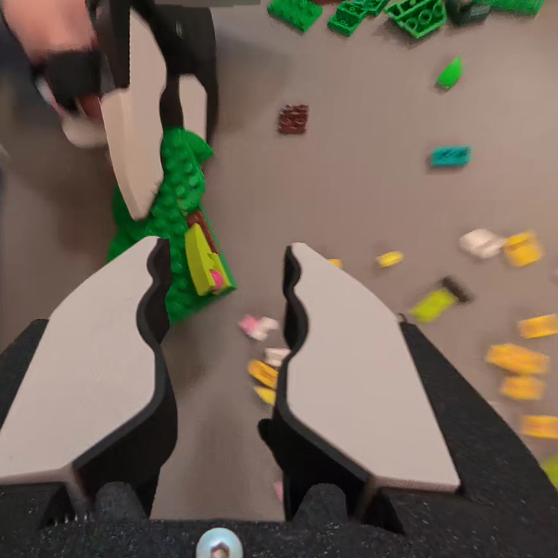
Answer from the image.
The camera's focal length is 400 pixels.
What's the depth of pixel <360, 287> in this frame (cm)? 10.8 centimeters
